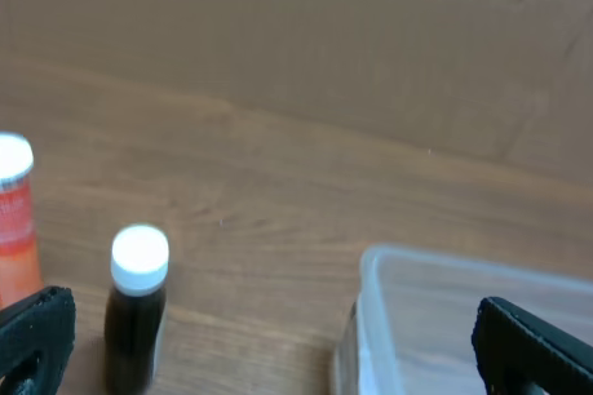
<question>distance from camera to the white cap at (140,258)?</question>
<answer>0.227 m.</answer>
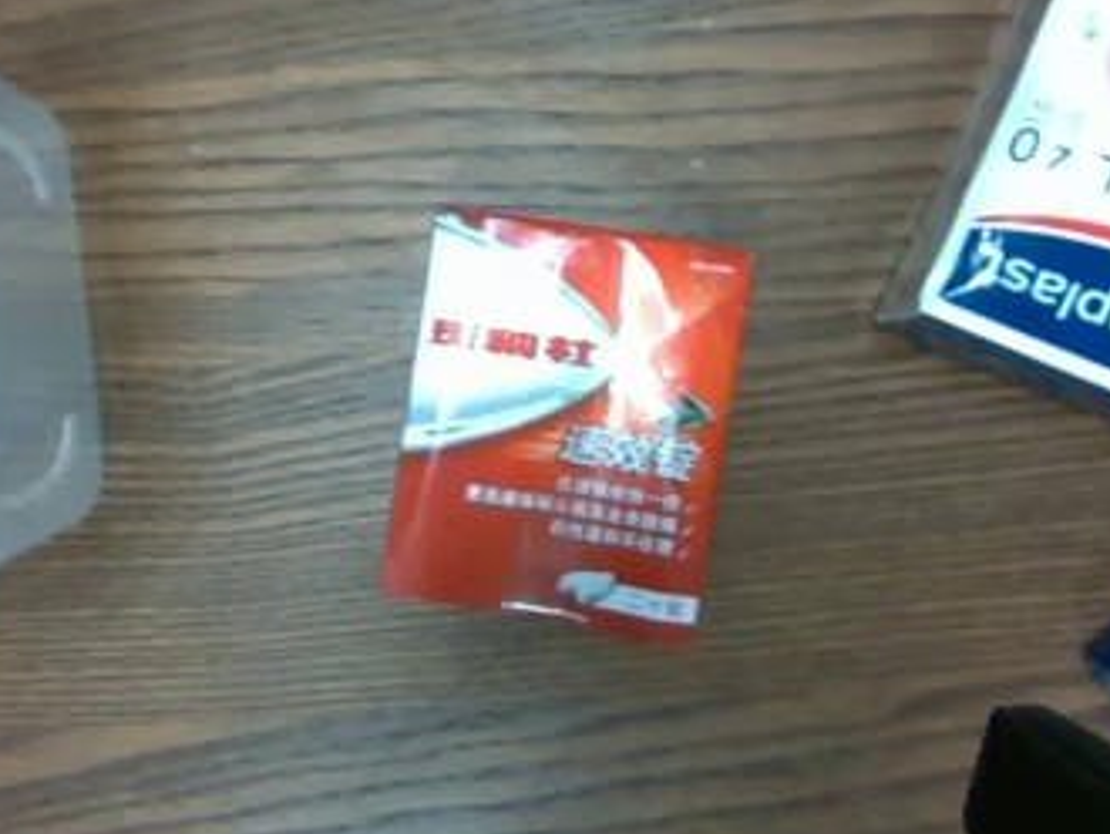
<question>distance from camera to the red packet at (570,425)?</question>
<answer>0.237 m.</answer>
